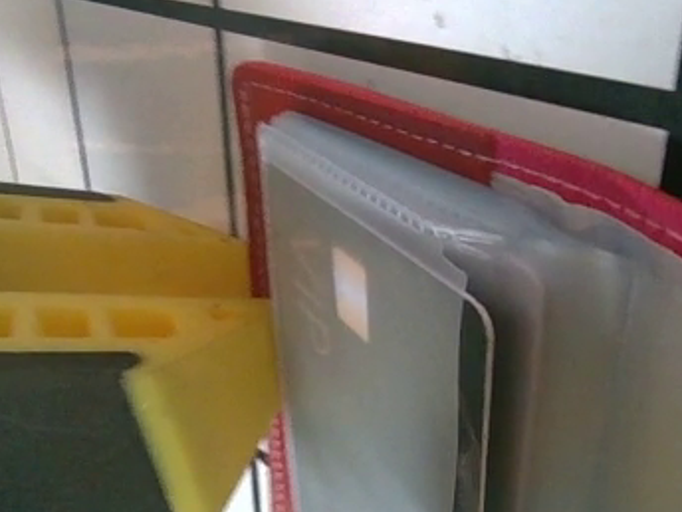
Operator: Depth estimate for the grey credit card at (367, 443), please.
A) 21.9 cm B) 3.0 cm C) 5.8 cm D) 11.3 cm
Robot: D) 11.3 cm
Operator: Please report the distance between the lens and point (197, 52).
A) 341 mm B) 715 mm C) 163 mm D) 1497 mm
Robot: C) 163 mm
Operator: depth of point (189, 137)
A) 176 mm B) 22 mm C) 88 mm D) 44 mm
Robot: A) 176 mm
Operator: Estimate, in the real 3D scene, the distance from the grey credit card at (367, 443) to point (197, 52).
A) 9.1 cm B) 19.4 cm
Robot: A) 9.1 cm
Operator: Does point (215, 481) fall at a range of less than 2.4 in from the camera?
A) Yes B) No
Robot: B) No
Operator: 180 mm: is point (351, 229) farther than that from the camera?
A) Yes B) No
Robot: B) No
